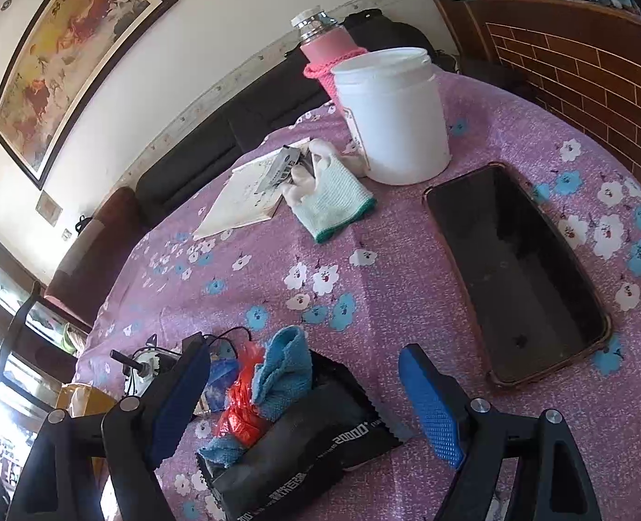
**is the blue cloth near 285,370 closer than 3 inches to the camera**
No

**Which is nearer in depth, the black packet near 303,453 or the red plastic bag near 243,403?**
The black packet

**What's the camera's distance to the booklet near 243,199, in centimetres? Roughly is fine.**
~42 centimetres

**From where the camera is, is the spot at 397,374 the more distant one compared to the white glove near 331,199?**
No

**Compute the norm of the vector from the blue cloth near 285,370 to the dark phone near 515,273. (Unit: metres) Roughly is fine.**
~0.14 metres

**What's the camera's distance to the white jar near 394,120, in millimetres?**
~189 millimetres

